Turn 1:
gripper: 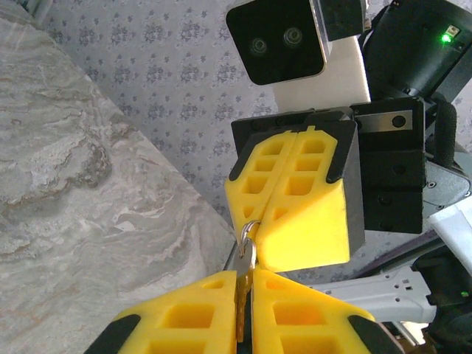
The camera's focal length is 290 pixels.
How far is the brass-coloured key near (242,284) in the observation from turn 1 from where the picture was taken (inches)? 3.5 inches
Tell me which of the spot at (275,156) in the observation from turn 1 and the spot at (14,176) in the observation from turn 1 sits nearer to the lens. the spot at (275,156) in the observation from turn 1
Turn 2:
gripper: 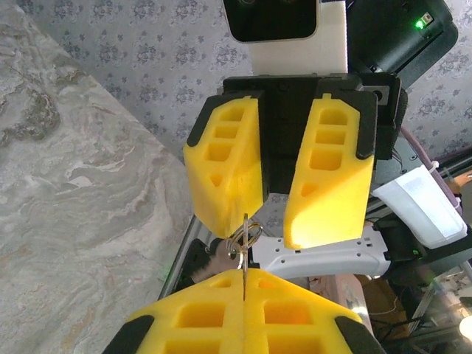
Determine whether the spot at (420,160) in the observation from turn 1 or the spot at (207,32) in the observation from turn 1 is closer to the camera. the spot at (420,160) in the observation from turn 1
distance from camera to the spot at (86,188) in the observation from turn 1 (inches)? 18.7 inches
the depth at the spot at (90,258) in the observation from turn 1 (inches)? 16.2 inches
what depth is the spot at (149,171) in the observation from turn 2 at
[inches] 22.8 inches
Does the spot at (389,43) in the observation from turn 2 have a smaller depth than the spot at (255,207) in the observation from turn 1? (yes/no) no
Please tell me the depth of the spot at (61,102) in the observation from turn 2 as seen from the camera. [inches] 19.7 inches
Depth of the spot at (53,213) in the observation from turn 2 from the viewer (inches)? 15.4 inches
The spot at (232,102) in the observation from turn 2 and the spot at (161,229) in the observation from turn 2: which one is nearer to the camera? the spot at (232,102) in the observation from turn 2
